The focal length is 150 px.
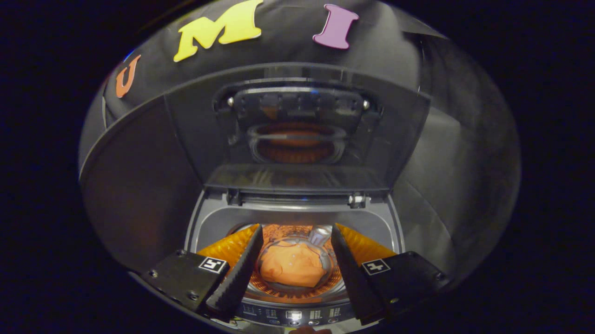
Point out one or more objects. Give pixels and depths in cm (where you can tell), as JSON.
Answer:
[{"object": "orange clothes", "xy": [292, 269]}, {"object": "washing machine", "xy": [297, 220], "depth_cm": 27.4}, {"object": "lid", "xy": [297, 134], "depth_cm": 19.5}]

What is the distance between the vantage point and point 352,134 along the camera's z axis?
0.642ft

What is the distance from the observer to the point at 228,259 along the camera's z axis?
0.075 meters

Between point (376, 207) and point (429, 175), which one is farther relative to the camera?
point (429, 175)

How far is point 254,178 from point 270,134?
0.104m

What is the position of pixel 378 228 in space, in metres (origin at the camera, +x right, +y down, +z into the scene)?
(0.148, 0.131, 0.239)

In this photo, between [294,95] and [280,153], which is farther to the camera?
[280,153]

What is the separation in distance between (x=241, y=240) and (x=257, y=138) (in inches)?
5.91

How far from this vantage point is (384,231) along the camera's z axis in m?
0.224

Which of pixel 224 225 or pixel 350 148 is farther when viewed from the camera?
pixel 224 225

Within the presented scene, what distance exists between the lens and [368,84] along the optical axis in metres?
0.144

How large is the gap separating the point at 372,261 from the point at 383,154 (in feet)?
0.656

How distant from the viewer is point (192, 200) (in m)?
0.270

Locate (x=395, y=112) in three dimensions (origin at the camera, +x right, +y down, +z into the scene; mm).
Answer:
(135, -94, 168)

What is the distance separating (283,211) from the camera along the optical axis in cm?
26.0

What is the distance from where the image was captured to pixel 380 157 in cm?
22.4

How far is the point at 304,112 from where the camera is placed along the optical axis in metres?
0.170
